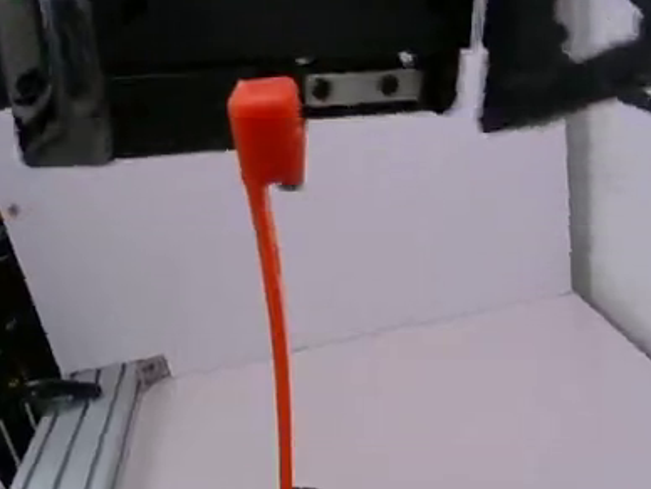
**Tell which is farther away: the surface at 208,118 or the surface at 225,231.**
the surface at 225,231

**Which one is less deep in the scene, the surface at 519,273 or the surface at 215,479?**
the surface at 215,479

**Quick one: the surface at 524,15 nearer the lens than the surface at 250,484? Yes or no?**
yes

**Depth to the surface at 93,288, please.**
90.3 cm

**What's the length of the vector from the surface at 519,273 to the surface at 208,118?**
87.1 cm

